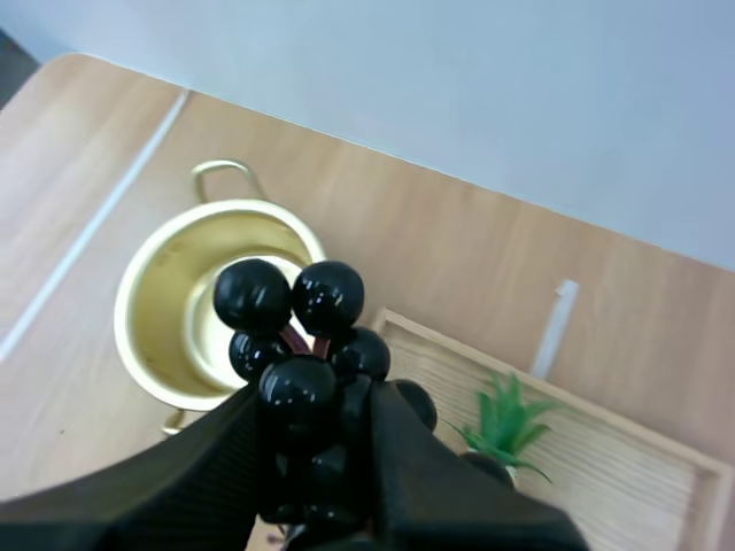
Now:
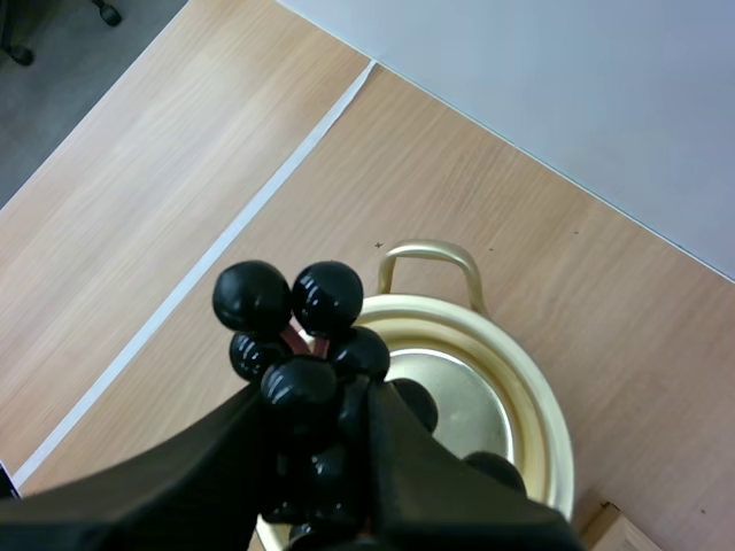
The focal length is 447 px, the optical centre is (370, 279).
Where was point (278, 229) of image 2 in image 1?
[133, 215]
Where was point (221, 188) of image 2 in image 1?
[82, 199]
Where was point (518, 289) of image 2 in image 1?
[308, 206]
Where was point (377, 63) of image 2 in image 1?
[191, 90]
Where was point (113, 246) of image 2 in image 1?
out of view
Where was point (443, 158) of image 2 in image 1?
[245, 141]
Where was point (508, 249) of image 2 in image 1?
[297, 184]
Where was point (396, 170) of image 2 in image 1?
[214, 155]
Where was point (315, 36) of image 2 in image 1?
[140, 83]
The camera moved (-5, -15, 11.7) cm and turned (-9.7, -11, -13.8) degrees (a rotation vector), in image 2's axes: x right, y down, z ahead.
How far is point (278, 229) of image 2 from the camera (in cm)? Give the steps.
In image 1: (133, 215)
Lens distortion: small
Corrected for the turn = (133, 215) rotated by (9.7, 11, 13.8) degrees = (255, 99)
Shift in y = 99 - 229 = -130 px
Pixels from centre = 99 - 279 = -180 px
Depth = (focal length * move down - pixels from centre * move ahead) / shift = (447 * (-15) - (-180) * 11.7) / (-130) = (-6705 - (-2106)) / (-130) = -4599 / (-130) = 35.4 cm
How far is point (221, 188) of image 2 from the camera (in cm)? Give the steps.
In image 1: (82, 199)
Lens distortion: small
Corrected for the turn = (82, 199) rotated by (9.7, 11, 13.8) degrees = (213, 75)
Shift in y = 75 - 188 = -113 px
Pixels from centre = 75 - 279 = -204 px
Depth = (focal length * move down - pixels from centre * move ahead) / shift = (447 * (-15) - (-204) * 11.7) / (-113) = (-6705 - (-2386.8)) / (-113) = -4318.2 / (-113) = 38.2 cm
